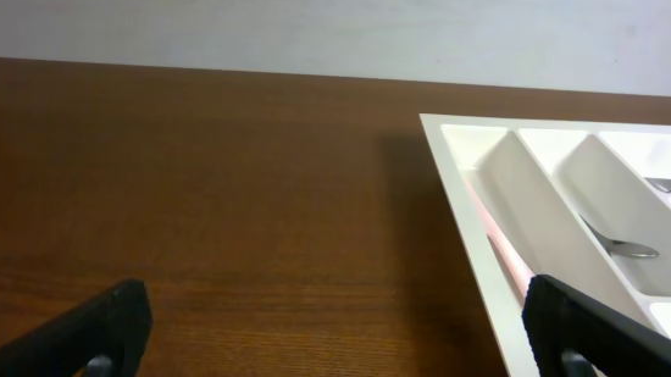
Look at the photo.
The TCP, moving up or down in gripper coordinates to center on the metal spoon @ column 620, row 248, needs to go 13.6 cm down.
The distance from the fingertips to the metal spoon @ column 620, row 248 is 32.5 cm.
